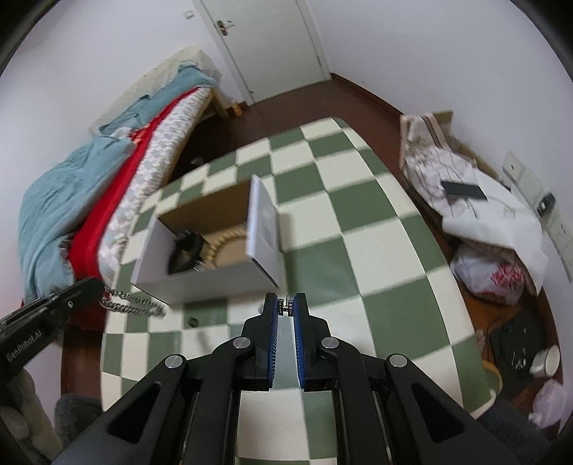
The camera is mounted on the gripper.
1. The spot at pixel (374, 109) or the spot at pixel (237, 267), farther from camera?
the spot at pixel (374, 109)
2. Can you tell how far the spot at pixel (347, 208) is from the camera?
27.9 cm
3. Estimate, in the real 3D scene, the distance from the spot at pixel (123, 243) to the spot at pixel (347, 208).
55.1 cm
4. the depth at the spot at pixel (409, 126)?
56.1 cm
